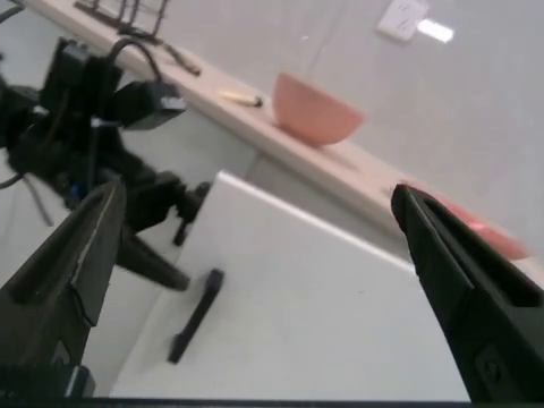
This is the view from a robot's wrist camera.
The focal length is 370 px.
(1) Estimate the real-world distance between the point at (57,27) and the point at (193,88). (Unit: m)
Solution: 0.292 m
(2) Estimate the real-world distance between the point at (461,104) and the point at (203,90). (Unit: m)
Solution: 0.669 m
(3) Estimate the real-world distance between the point at (16,154) and the point at (513,107). (Unit: m)
Solution: 0.962 m
(4) From the camera, how far is the point at (57,27) (m)?
Solution: 0.564 m
(5) Does the camera see the point at (513,107) at a greater distance than the point at (193,88)? Return a boolean.
Solution: true
(6) What distance is the point at (379,74) from the camera at (m)?
Solution: 0.959 m
(7) Let me know the depth of the point at (203,90). (Unit: m)
Solution: 0.509 m
